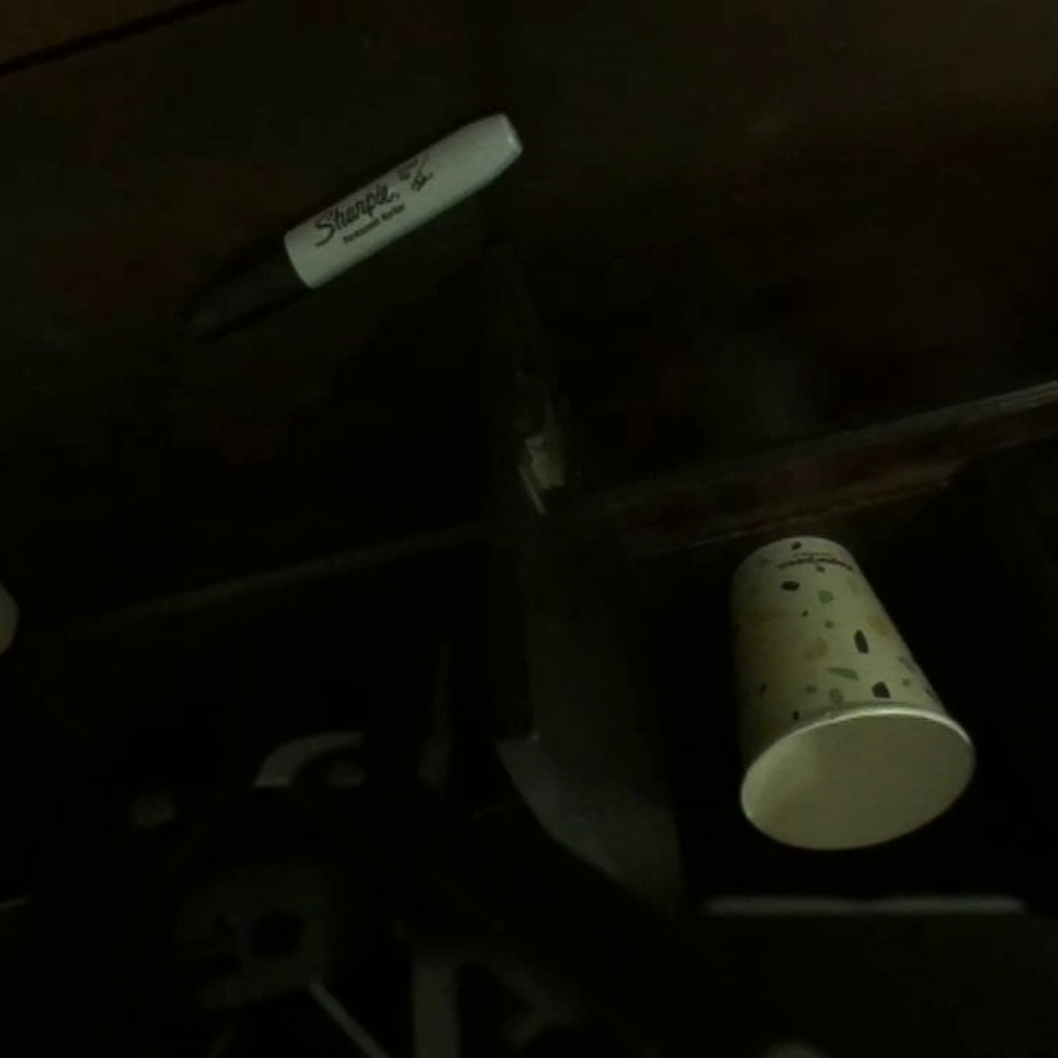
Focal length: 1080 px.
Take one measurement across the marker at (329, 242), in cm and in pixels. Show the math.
Actual size ≈ 14.0 cm
Opposite edges: (187, 329), (514, 130)
Apparent size = sqrt((514 - 187)^2 + (329 - 130)^2) = 383 px
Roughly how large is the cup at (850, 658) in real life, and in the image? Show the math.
Actual size ≈ 12.5 cm
Opposite edges: (845, 549), (861, 845)
Apparent size = sqrt((861 - 845)^2 + (845 - 549)^2) = 296 px
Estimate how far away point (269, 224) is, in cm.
38.1
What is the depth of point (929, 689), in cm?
40.8
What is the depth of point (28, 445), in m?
0.441
